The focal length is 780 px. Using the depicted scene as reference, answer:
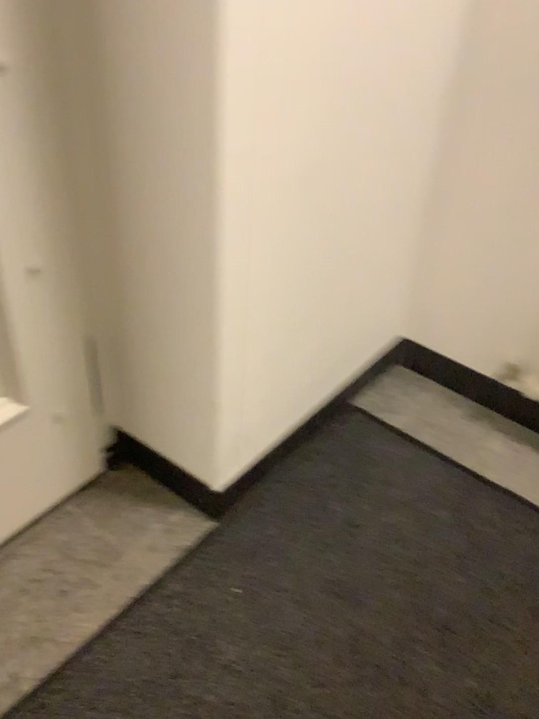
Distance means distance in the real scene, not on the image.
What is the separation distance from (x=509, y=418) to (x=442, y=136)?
732 millimetres

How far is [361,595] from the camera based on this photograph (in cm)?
159

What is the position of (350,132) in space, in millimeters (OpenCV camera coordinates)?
(155, -434, 1499)

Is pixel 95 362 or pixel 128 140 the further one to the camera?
pixel 95 362

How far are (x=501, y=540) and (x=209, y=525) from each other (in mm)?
645

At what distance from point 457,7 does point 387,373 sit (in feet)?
3.08

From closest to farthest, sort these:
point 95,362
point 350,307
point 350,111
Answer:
point 350,111 < point 95,362 < point 350,307

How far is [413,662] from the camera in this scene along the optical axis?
148 centimetres

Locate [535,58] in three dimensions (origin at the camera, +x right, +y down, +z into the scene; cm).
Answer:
(53, -60, 157)

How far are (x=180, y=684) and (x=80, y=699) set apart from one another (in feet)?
0.59

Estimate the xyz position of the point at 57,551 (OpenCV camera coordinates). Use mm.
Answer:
(-450, 408, 1655)

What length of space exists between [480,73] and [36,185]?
3.15 ft

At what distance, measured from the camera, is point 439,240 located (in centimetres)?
192

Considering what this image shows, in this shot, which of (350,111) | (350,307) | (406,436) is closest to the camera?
(350,111)

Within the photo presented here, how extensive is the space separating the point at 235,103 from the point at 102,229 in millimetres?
415

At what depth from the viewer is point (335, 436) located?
6.41ft

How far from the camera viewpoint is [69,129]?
53.7 inches

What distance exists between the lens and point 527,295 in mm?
1831

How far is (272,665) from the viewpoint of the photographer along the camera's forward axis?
146 centimetres

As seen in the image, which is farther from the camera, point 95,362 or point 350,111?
point 95,362

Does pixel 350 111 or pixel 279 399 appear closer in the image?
pixel 350 111

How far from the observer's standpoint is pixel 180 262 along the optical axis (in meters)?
1.38

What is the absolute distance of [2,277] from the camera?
1335mm
